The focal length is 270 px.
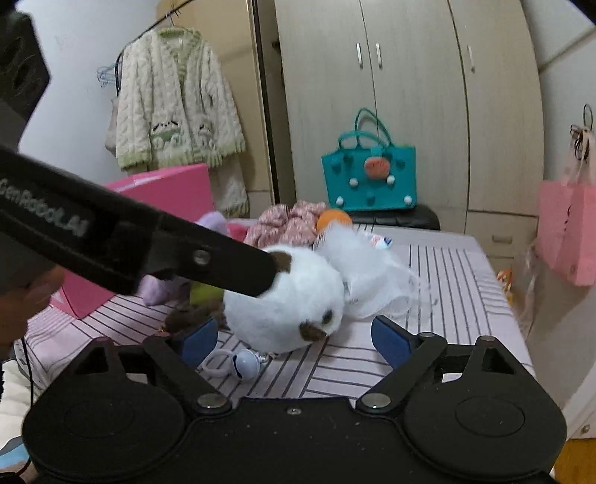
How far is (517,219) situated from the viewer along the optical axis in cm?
80.3

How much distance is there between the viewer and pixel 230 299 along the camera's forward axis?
0.562 feet

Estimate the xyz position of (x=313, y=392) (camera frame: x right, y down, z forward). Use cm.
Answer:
(1.2, 8.1, 15.4)

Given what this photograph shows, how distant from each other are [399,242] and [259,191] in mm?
1080

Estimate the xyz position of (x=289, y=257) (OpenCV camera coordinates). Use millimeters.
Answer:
(-2, -1, 174)

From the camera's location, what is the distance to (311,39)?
0.822 m

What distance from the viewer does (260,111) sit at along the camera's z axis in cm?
114.0

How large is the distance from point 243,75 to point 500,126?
111.5 centimetres

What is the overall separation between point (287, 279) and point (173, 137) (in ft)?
3.291

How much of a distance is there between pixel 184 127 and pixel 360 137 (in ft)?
2.227

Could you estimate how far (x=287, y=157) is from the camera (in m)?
1.330

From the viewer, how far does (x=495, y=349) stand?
0.071 meters

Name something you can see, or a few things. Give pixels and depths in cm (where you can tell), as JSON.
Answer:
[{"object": "plush", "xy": [283, 301], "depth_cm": 15.8}, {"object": "ring", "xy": [207, 372]}, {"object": "pink striped sheet", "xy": [447, 283], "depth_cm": 24.9}, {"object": "pink box", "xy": [174, 190], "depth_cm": 37.1}, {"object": "wardrobe", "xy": [409, 75], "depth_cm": 76.0}]

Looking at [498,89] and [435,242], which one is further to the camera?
[498,89]

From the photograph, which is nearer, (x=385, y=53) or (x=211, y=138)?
(x=385, y=53)

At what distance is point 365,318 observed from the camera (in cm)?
21.6

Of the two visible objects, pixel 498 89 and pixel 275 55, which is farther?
pixel 275 55

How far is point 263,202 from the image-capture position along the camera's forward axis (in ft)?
4.428
